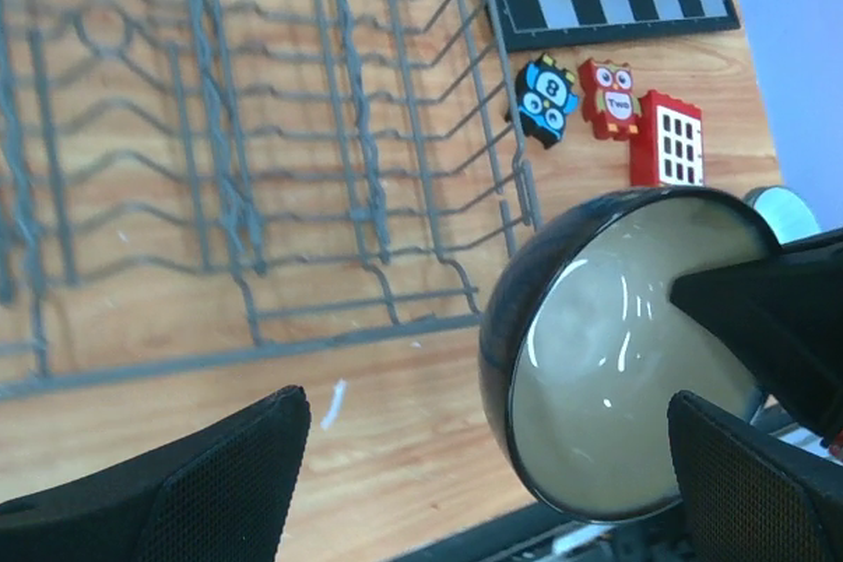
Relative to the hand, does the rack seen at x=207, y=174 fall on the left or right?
left
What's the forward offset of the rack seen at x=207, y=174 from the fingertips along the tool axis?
23.3 centimeters
